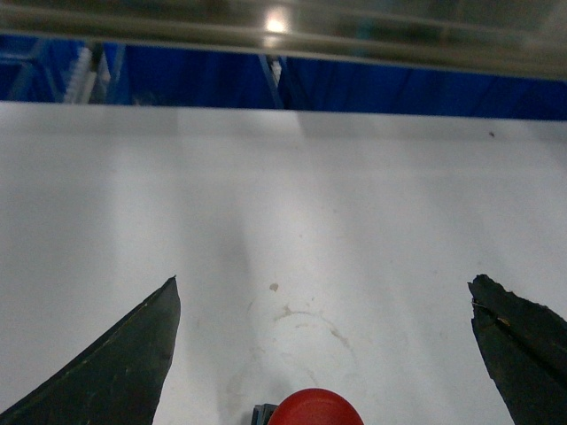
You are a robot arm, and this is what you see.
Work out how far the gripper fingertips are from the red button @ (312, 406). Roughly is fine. 2 inches
